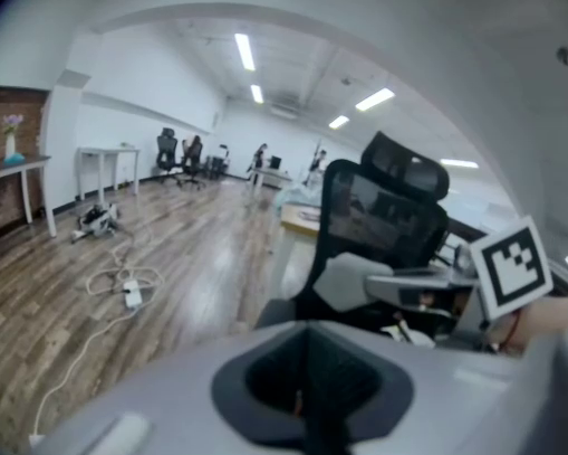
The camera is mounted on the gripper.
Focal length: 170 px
[request] Pixel x=254, y=250 — depth (metres)? Answer in JSON.
[reply] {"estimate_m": 1.81}
[request] What's the length of the vector from pixel x=388, y=152 to pixel x=420, y=115 (metres)? Answer in JSON.
[reply] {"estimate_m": 4.14}
[request] From where this photo was taken, how far away is pixel x=277, y=186 (metres)? Answer in JSON.
[reply] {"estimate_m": 5.54}
